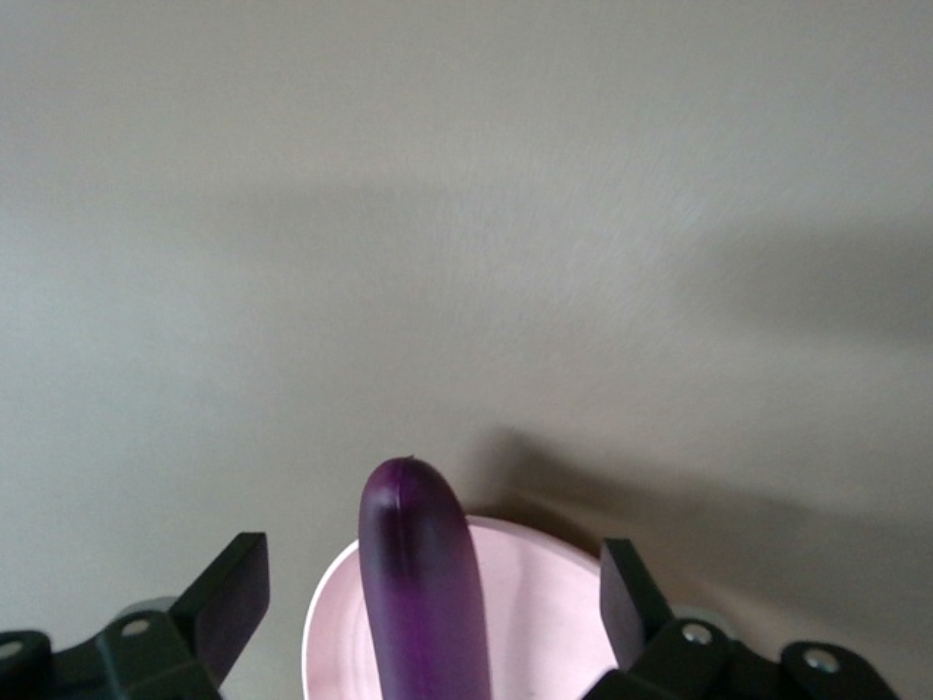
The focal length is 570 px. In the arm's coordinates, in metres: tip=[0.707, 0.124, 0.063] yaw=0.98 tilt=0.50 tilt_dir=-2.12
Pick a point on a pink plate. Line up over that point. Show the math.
Pink plate: pixel (548, 645)
Going straight down, the gripper lands at: (449, 558)
Error right in the image ≈ 0.013 m
Error up in the image ≈ -0.052 m
Image right, in the arm's axes = (cos(yaw), sin(yaw)) = (cos(0.98), sin(0.98)) = (0.557, 0.830)
Image up, in the arm's axes = (-sin(yaw), cos(yaw)) = (-0.830, 0.557)
Move = error right * image right + error up * image up = 0.013 * (0.557, 0.830) + (-0.052) * (-0.830, 0.557) = (0.050, -0.018) m
Goal = tip + move = (0.707, 0.124) + (0.050, -0.018) = (0.757, 0.106) m
Distance to move = sqrt(0.050^2 + (-0.018)^2) = 0.053 m
Lined up to begin with (within 0.02 m)? 0.053 >= 0.02, so no
